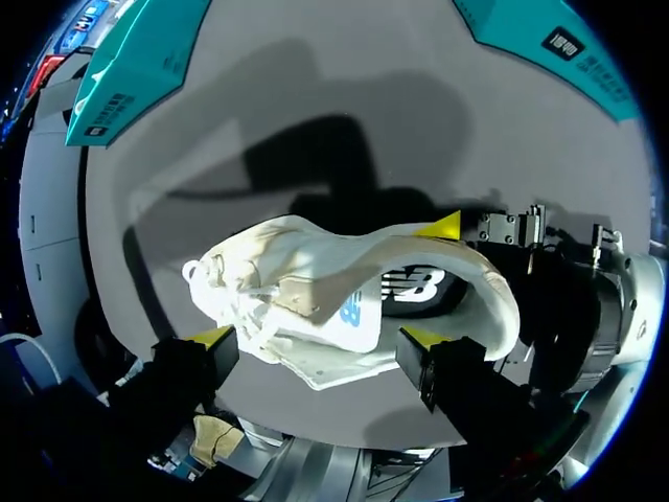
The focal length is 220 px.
(1) Which is nearest the camera out of the spot at pixel (327,258) and the spot at pixel (178,214)?
[a] the spot at pixel (178,214) [b] the spot at pixel (327,258)
Solution: [b]
(2) Which is nearest the camera out of the spot at pixel (322,245) and the spot at pixel (322,109)?
[a] the spot at pixel (322,109) [b] the spot at pixel (322,245)
Solution: [b]
(3) Which is nearest the camera out of the spot at pixel (172,290) and the spot at pixel (361,265)?
[a] the spot at pixel (361,265) [b] the spot at pixel (172,290)
Solution: [a]
(4) the depth at the spot at pixel (443,267)?
[a] 0.540 m [b] 0.112 m [c] 0.246 m [d] 1.185 m
Solution: [b]
(5) Kindly provide the distance between the spot at pixel (322,109) and the spot at pixel (327,258).
[a] 0.221 m [b] 0.105 m [c] 0.153 m [d] 0.073 m
Solution: [c]
(6) The spot at pixel (178,214) to the spot at pixel (172,290), how far?
[a] 0.127 m [b] 0.070 m
Solution: [a]
